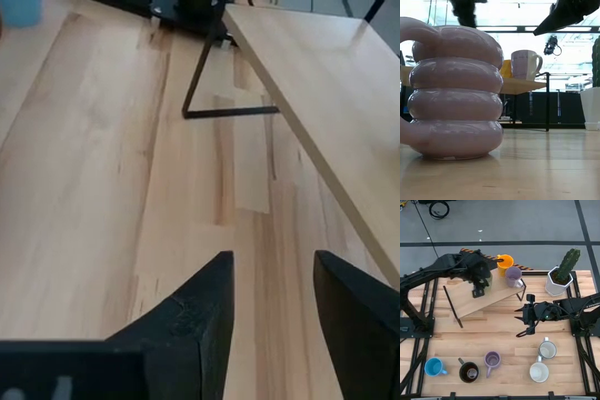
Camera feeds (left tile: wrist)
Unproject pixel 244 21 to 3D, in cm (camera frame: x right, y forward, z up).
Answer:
(4.2, 32.8, 16.4)

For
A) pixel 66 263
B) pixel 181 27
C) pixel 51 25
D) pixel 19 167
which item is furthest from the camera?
pixel 181 27

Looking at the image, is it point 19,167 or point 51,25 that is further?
point 51,25

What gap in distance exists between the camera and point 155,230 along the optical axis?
35.2 cm

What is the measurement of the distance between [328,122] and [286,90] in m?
0.043

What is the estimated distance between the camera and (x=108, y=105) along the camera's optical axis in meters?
0.425

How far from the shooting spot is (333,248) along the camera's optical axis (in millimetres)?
395

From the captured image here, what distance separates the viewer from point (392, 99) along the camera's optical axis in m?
0.327

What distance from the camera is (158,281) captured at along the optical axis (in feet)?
1.063

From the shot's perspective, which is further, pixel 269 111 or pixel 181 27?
pixel 181 27

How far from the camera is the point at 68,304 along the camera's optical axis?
0.296 metres

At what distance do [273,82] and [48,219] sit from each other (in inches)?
8.89

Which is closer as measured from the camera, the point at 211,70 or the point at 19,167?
the point at 19,167

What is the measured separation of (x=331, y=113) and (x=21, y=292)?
28.2 centimetres

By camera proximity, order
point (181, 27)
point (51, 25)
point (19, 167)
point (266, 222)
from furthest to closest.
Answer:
point (181, 27) > point (51, 25) > point (266, 222) > point (19, 167)

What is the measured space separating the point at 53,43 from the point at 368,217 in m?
0.419

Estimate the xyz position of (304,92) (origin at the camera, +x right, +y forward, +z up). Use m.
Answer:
(0.087, 0.292, 0.089)

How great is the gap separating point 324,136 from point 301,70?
0.077 metres

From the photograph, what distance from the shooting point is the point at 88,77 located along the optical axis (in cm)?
44.3

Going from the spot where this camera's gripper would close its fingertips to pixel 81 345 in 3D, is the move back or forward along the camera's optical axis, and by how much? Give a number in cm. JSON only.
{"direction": "back", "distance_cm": 7.1}

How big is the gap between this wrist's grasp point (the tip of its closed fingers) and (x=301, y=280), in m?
0.275

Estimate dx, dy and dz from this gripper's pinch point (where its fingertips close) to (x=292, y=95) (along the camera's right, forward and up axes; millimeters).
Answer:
(51, 178, 104)

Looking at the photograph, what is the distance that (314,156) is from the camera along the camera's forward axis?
0.262 meters

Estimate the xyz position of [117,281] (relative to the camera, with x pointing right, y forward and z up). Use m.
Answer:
(-0.069, 0.315, -0.069)

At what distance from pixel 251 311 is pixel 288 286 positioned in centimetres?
5.0

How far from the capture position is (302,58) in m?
0.321

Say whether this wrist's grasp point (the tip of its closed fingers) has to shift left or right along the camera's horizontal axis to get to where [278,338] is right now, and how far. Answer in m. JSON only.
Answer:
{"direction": "right", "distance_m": 0.048}
